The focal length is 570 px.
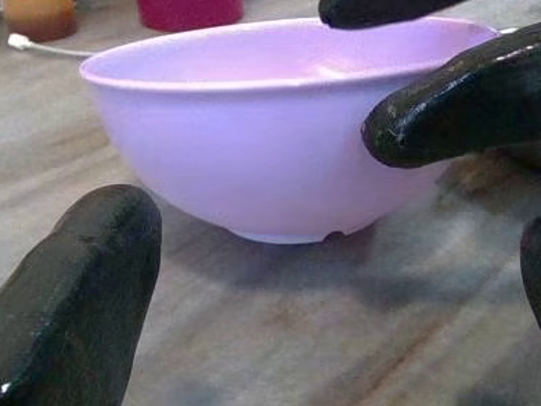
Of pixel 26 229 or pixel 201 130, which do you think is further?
pixel 26 229

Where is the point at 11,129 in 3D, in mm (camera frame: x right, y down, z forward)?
(-136, -39, 302)

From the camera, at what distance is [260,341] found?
6.84 inches

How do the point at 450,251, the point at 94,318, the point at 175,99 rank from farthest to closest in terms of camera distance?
1. the point at 450,251
2. the point at 175,99
3. the point at 94,318

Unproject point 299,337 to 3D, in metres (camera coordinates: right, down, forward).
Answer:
(0.009, 0.042, 0.175)

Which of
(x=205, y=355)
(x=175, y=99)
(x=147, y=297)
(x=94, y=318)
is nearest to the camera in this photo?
(x=94, y=318)

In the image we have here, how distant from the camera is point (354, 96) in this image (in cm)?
13.4

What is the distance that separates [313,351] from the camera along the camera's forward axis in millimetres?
170

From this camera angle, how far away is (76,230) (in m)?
0.079

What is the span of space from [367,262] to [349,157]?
0.217 ft

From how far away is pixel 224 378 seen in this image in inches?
6.43

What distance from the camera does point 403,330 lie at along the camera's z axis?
0.175 meters

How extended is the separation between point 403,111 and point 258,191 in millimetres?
53

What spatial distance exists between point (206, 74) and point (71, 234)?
0.175m

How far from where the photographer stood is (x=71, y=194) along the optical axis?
0.810 ft

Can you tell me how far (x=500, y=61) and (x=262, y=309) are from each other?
0.361ft

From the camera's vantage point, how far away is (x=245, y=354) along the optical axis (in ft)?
0.558

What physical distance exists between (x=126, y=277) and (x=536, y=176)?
0.212 metres

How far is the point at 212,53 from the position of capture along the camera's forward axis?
0.245 m

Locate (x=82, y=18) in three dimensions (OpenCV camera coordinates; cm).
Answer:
(-15.2, -14.9, 46.0)

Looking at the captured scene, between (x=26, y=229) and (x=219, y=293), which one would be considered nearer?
(x=219, y=293)

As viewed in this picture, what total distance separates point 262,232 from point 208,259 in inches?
1.43
